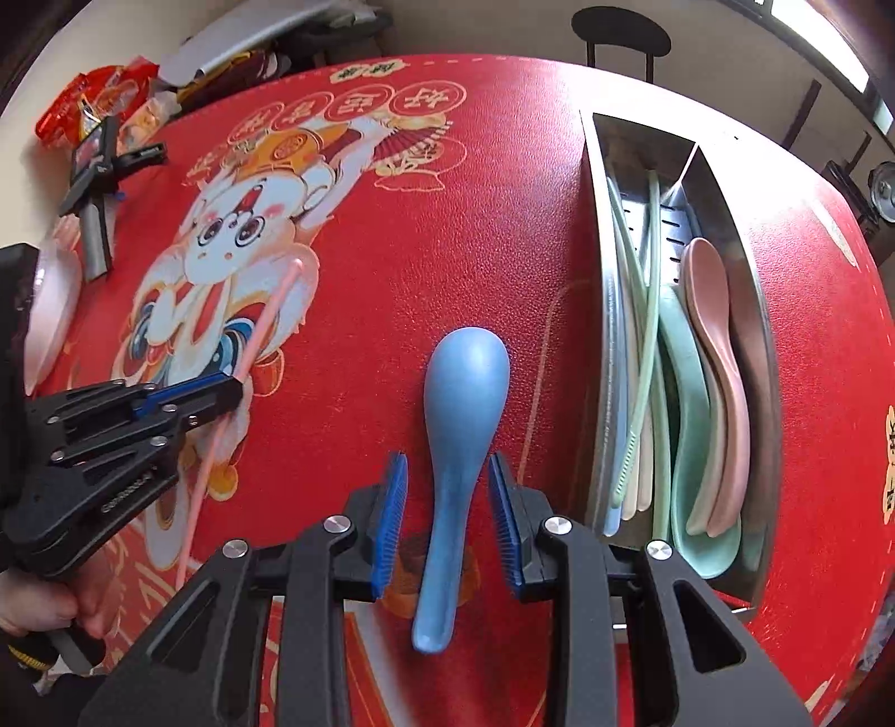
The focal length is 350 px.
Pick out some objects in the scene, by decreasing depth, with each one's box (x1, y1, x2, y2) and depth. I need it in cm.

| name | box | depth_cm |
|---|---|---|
| blue spoon | [412, 328, 510, 654] | 13.8 |
| beige spoon | [681, 238, 750, 537] | 13.6 |
| beige spoon | [686, 337, 727, 535] | 10.9 |

